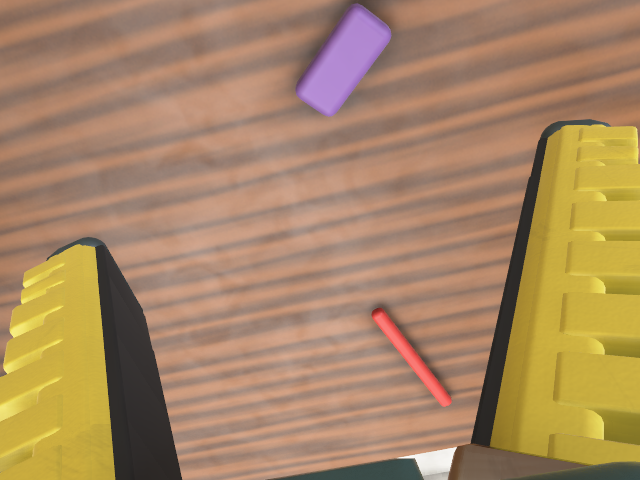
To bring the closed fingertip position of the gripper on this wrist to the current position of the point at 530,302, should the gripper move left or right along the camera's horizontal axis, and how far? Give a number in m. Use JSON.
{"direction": "right", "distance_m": 0.030}

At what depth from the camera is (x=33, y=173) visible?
1.244 ft

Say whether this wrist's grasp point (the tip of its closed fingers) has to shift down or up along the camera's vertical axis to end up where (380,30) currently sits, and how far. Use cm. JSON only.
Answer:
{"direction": "up", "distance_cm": 11.6}

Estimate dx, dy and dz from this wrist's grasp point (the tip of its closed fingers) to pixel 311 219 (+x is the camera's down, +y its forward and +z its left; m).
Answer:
(-0.013, 0.258, 0.007)

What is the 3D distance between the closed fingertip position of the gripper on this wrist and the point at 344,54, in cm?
20.6

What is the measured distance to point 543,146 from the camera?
0.392 feet

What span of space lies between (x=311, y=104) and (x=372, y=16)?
61 millimetres

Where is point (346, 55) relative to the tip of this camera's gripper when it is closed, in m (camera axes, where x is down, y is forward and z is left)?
(-0.105, 0.177, -0.015)

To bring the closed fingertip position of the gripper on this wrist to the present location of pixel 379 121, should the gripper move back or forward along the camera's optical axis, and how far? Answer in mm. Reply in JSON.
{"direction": "forward", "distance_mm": 218}

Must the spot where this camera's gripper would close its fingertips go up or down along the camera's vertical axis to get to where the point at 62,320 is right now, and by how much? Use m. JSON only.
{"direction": "down", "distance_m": 0.018}

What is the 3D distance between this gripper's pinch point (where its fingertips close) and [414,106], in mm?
236

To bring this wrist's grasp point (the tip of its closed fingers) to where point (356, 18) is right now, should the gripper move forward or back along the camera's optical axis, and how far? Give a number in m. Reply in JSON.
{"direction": "forward", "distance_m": 0.167}

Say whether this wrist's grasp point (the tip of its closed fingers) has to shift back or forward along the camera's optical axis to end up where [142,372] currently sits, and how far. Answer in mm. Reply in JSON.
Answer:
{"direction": "back", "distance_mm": 29}

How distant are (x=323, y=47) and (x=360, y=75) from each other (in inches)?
1.06

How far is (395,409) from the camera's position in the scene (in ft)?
1.675

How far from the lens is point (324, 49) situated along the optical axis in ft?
1.045

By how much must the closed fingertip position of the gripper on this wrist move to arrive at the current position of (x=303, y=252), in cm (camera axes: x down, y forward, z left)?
(1.2, 27.4, 1.3)

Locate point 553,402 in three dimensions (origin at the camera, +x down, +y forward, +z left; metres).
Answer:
(0.019, 0.064, -0.027)

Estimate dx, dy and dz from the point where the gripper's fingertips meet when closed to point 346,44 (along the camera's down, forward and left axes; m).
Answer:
(-0.110, 0.174, -0.015)

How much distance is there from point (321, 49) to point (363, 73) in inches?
1.11
